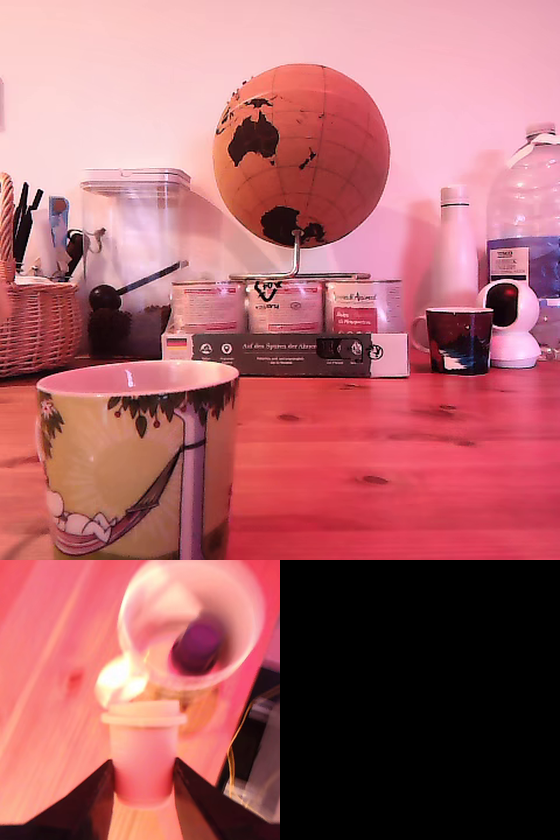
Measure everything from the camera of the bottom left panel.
the coffee cup at [231, 643] distance from the cream coffee capsule at [143, 746] (cm): 12.8
the coffee cup at [231, 643] range from camera (cm): 20.6
dist the spot at [37, 754] to the spot at [223, 759] (cm): 15.3
the cream coffee capsule at [143, 746] depth estimate (cm): 11.1
